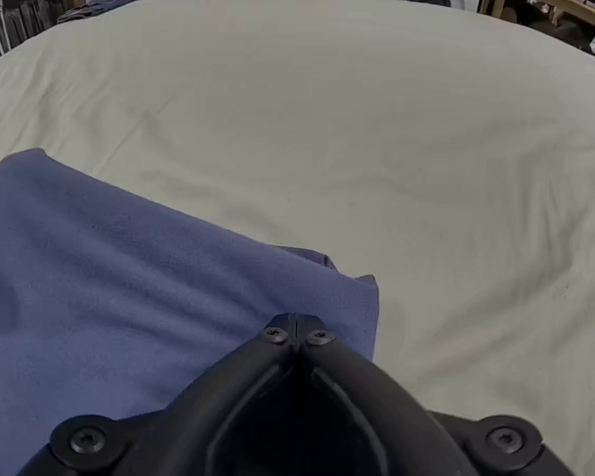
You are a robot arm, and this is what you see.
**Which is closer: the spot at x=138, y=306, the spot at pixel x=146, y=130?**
The spot at x=138, y=306 is nearer the lens.

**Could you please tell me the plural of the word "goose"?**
Geese

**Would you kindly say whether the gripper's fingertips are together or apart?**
The gripper's fingertips are together.

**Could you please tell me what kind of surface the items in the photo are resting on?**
They rest on a pale, slightly wrinkled cloth-covered surface.

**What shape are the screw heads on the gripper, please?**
Round

